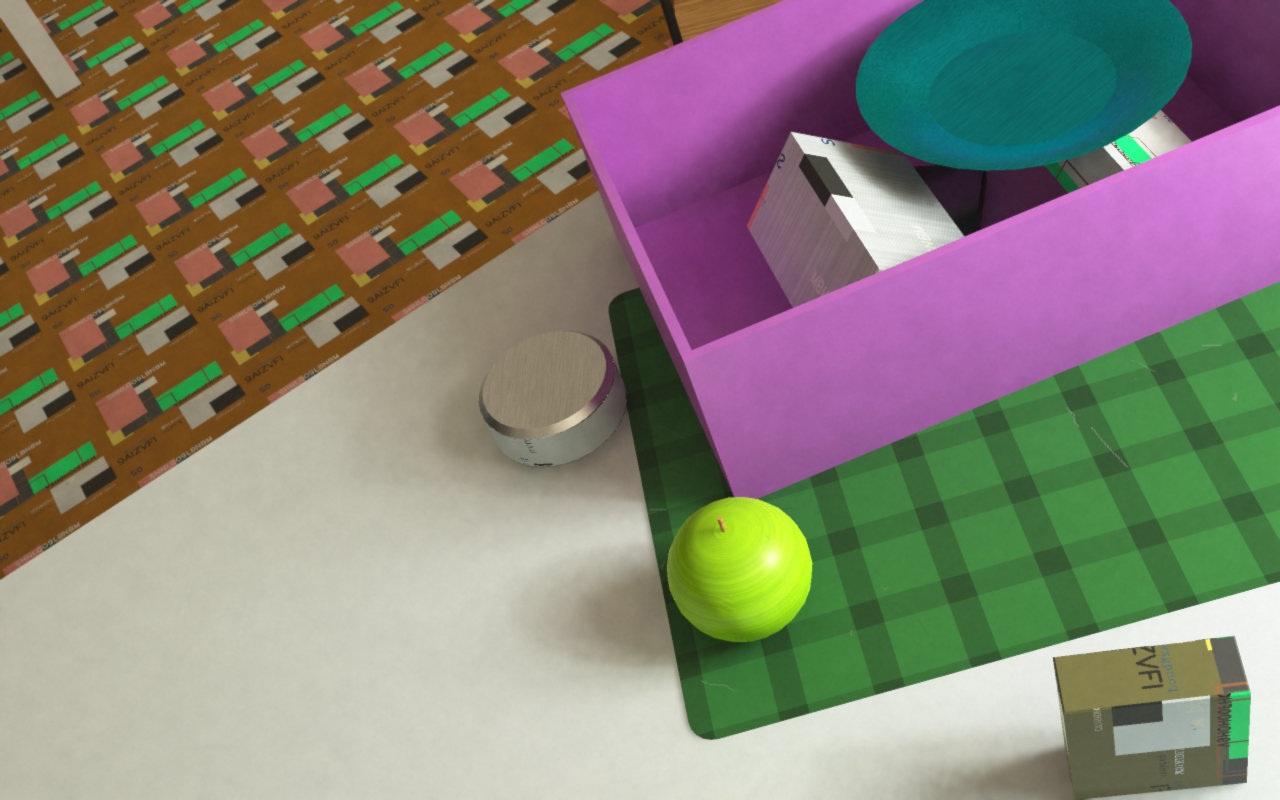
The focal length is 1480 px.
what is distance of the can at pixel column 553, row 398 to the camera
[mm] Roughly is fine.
864 mm
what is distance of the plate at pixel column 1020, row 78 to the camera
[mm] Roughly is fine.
860 mm
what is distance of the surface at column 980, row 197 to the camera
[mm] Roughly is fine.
912 mm
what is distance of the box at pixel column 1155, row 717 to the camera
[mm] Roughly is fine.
604 mm
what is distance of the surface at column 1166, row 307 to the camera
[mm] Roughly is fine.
807 mm
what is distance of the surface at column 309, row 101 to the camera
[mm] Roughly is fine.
2505 mm
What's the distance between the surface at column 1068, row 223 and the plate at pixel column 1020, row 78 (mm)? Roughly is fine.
154 mm
